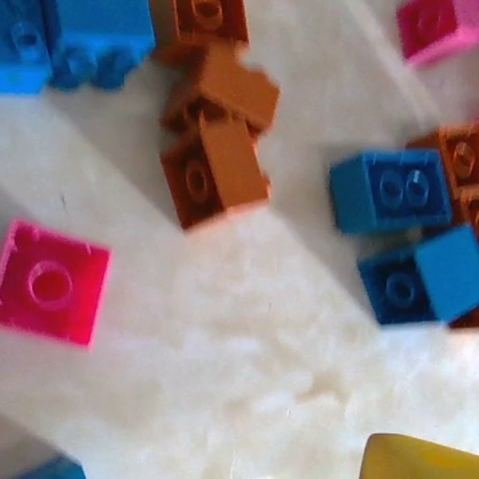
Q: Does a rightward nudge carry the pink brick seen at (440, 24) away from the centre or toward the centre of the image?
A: Away from the centre
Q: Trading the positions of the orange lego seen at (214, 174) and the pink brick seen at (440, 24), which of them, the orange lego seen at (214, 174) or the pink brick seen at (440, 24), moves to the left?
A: The pink brick
